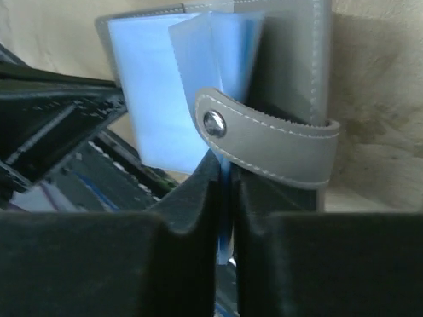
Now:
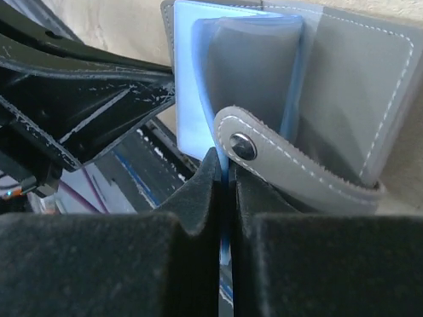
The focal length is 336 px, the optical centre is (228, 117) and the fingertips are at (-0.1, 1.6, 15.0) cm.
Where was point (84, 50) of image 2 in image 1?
[25, 72]
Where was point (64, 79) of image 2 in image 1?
[5, 100]
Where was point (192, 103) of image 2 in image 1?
[143, 110]
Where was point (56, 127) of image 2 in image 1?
[3, 148]
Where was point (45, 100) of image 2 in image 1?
out of view
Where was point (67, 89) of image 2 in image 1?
[10, 109]
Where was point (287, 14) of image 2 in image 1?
[205, 12]
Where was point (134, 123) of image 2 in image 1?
[84, 137]
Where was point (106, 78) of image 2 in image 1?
[49, 96]
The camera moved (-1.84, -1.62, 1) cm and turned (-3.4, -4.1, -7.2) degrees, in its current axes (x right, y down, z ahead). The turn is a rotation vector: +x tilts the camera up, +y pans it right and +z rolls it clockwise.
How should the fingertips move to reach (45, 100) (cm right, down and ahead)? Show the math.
Same point in image 1: out of view, so can't triangulate
Depth by eye ≈ 18.0 cm
Right of the camera = (x − centre x) × depth ÷ focal length = (45 − 228) × 18.0 ÷ 336 = -9.8 cm
Down from the camera = (y − centre y) × depth ÷ focal length = (100 − 117) × 18.0 ÷ 336 = -0.9 cm
Offset = (right, down, depth) − fingertips = (-9.8, -0.9, 18.0) − (-0.1, 1.6, 15.0) = (-9.7, -2.5, 3.0) cm
Is that point where the fingertips would close? no
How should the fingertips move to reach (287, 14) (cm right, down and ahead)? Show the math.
Same point in image 1: (205, 12)
Lens distortion: small
Corrected for the turn = (205, 12) rotated by (3.4, 4.1, 7.2) degrees = (244, -11)
Shift in x = 244 − 287 = -43 px
Pixels from centre = 244 − 228 = 16 px
Depth = (focal length × move right − pixels from centre × move ahead) ÷ shift = (336 × (-1.84) − 16 × 1) ÷ (-43) = (-618.24 − 16) ÷ (-43) = -634.24 ÷ (-43) = 14.7 cm
Right of the camera = (x − centre x) × depth ÷ focal length = (287 − 228) × 14.7 ÷ 336 = 2.6 cm
Down from the camera = (y − centre y) × depth ÷ focal length = (14 − 117) × 14.7 ÷ 336 = -4.5 cm
Offset = (right, down, depth) − fingertips = (2.6, -4.5, 14.7) − (-0.1, 1.6, 15.0) = (2.7, -6.1, -0.3) cm
Is that point where the fingertips would close? no
